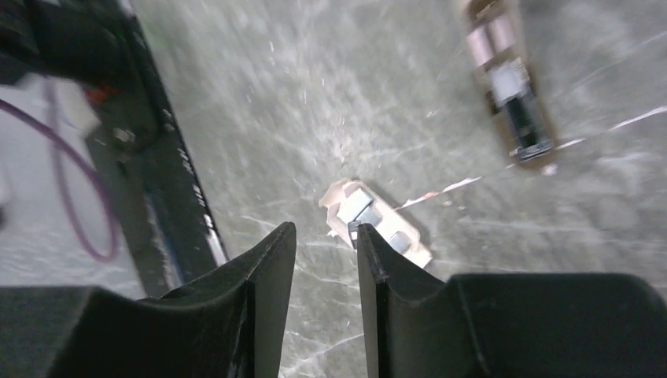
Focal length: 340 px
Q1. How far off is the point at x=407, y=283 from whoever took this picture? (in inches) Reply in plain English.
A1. The camera sees the point at x=407, y=283 at a depth of 3.1 inches.

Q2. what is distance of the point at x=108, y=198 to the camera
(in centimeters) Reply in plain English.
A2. The point at x=108, y=198 sits 35.4 centimeters from the camera.

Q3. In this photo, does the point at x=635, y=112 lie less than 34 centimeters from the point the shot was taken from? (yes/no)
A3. yes

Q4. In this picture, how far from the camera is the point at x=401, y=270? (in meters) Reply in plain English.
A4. The point at x=401, y=270 is at a depth of 0.089 meters.

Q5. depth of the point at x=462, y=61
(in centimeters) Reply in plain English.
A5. From the lens, the point at x=462, y=61 is about 21.1 centimeters away.

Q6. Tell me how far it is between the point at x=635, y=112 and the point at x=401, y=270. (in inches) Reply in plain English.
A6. distance from the point at x=635, y=112 to the point at x=401, y=270 is roughly 7.1 inches

